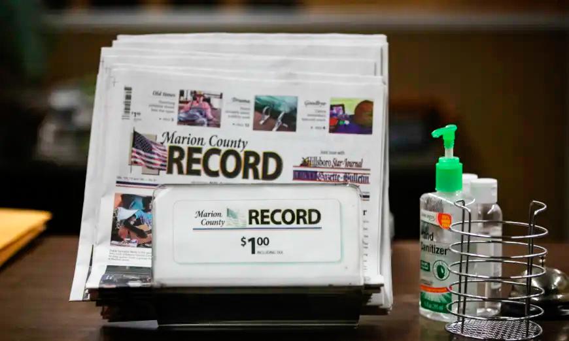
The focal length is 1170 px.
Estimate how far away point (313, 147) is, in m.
1.172
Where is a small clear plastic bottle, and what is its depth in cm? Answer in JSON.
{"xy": [491, 249], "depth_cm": 119.8}
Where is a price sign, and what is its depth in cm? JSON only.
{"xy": [257, 230], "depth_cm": 104.4}
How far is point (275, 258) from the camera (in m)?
1.034
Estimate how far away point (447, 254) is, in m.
1.113
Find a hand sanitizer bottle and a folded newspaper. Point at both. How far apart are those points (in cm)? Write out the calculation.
Hand sanitizer bottle: pixel (441, 232), depth ≈ 111.7 cm
Folded newspaper: pixel (229, 135), depth ≈ 117.7 cm
Gap across the image ≈ 22.6 cm
Depth gap = 117.7 - 111.7 = 6.0 cm
Distance = sqrt(gap across the image^2 + depth gap^2) = sqrt(22.6^2 + 6.0^2) = 23.4 cm
